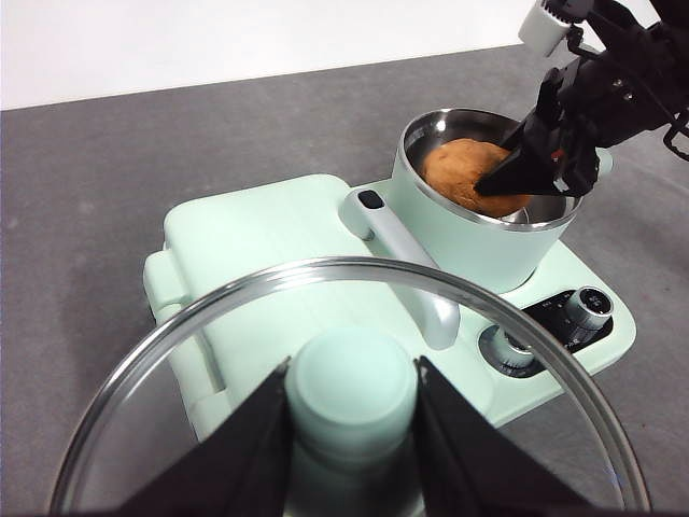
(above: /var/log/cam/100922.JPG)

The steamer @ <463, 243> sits 376 millimetres from the camera.
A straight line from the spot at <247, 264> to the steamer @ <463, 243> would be 165 millimetres long.
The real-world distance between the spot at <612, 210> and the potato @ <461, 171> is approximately 324 millimetres.
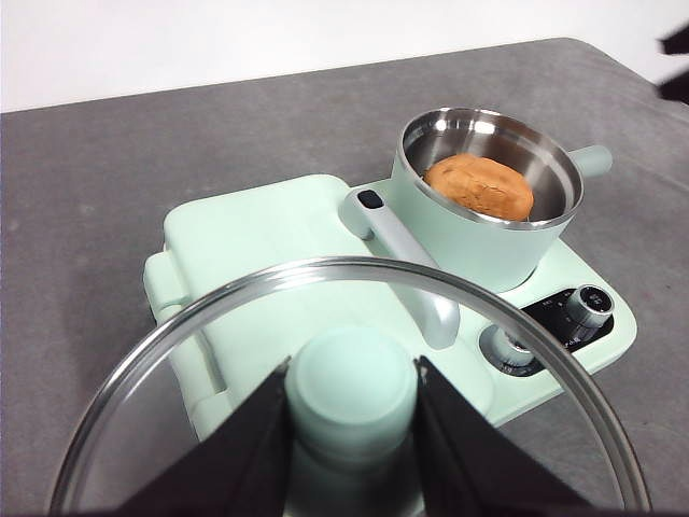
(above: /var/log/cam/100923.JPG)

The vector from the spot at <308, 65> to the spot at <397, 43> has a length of 160 millimetres.
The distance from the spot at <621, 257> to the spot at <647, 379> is 162 millimetres.
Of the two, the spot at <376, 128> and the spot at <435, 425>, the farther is the spot at <376, 128>.
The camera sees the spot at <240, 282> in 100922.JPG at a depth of 176 millimetres.
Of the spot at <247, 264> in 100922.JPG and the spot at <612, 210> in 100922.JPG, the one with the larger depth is the spot at <612, 210> in 100922.JPG.
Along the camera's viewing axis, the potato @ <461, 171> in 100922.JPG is 412 millimetres out.
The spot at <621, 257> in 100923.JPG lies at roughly 568 millimetres from the camera.
